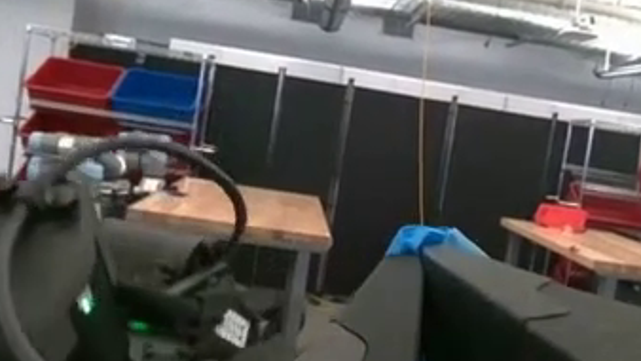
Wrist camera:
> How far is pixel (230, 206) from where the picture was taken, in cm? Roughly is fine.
270
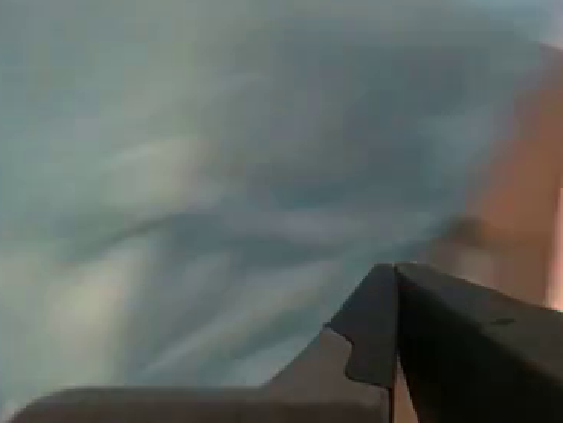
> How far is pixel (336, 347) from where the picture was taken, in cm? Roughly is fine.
7
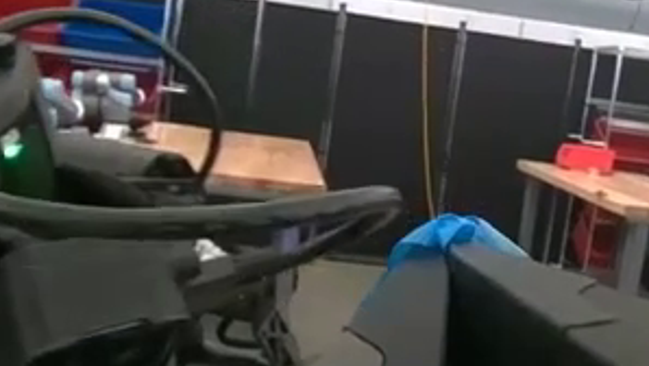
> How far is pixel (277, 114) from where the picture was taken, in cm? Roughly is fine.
461
